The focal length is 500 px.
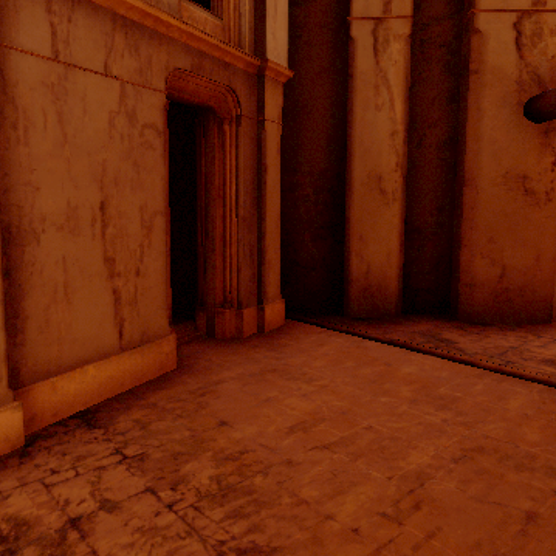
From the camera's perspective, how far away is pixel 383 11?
917 cm

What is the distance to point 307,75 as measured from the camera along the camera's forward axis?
9756 mm

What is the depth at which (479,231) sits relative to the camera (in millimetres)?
9457

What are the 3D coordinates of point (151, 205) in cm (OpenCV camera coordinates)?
(-162, -94, 629)

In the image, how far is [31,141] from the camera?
4.75m

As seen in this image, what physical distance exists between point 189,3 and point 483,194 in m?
6.15

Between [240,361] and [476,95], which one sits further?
[476,95]

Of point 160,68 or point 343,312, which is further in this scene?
point 343,312

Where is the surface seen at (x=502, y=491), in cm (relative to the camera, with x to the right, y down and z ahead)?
(180, 171, 406)

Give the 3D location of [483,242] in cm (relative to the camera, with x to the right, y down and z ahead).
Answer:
(393, -70, 948)

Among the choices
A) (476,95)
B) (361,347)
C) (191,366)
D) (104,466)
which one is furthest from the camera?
(476,95)

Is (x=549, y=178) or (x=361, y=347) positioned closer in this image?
(x=361, y=347)

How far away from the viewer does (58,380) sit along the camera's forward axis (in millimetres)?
5221

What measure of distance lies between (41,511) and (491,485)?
354 centimetres

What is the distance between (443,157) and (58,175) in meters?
7.51

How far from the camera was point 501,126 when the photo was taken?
9.14 m

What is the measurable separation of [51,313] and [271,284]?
14.7ft

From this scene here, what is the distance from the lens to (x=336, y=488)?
4083 mm

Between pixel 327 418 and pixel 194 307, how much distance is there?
415cm

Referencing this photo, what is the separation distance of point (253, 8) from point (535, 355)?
7.10 metres

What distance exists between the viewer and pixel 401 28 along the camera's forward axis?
362 inches

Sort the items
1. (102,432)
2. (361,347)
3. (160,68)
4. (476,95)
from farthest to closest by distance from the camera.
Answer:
(476,95), (361,347), (160,68), (102,432)

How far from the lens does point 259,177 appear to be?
8508 millimetres
